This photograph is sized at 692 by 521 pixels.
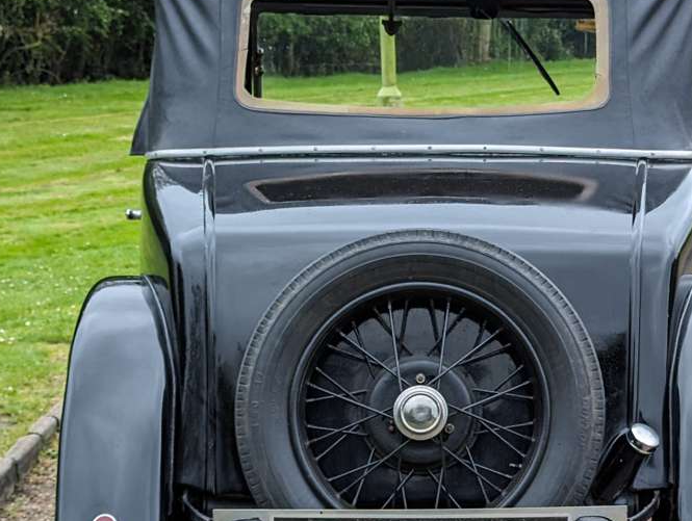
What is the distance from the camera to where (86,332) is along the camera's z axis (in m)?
4.13

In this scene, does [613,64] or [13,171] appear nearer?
[613,64]

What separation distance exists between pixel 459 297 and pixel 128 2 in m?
27.1

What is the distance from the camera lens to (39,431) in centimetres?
690

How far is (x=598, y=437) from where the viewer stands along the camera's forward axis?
378cm

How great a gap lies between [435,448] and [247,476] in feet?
1.60

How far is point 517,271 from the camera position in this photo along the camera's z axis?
381cm

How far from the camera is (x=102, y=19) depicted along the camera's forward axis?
1100 inches

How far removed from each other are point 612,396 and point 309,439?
2.63 ft

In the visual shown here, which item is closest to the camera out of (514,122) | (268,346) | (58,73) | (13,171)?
(268,346)

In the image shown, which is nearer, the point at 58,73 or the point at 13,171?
the point at 13,171

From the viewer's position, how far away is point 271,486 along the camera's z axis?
382 cm

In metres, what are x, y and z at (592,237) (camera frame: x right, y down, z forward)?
(0.65, -0.06, 4.05)

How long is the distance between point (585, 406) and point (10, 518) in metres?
3.02

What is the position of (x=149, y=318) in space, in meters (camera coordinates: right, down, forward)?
(-0.52, 0.16, 4.13)

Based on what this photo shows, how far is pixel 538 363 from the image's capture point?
3799 mm

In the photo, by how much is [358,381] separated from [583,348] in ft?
1.93

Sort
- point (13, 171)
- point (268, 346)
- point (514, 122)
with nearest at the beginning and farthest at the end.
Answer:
1. point (268, 346)
2. point (514, 122)
3. point (13, 171)

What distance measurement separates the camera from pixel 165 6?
5.36m

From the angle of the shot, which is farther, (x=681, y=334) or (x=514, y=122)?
(x=514, y=122)

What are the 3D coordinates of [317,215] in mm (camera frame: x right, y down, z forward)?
(-74, -119, 4160)

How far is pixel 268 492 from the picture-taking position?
3.82m

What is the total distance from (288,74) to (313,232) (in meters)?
1.54
